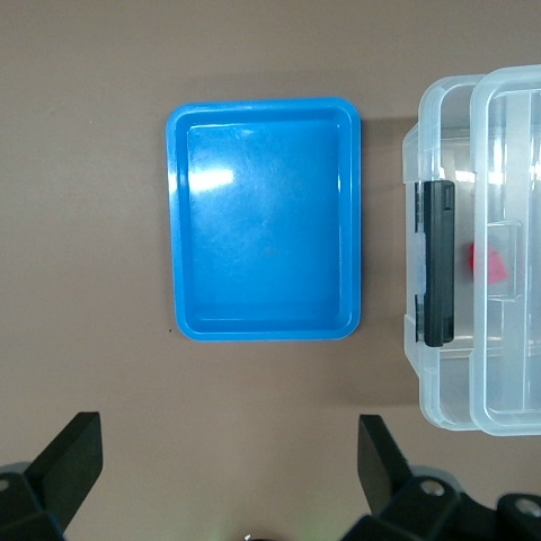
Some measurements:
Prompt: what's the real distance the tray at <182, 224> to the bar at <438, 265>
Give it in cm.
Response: 34.7

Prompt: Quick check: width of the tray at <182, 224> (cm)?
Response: 26.8

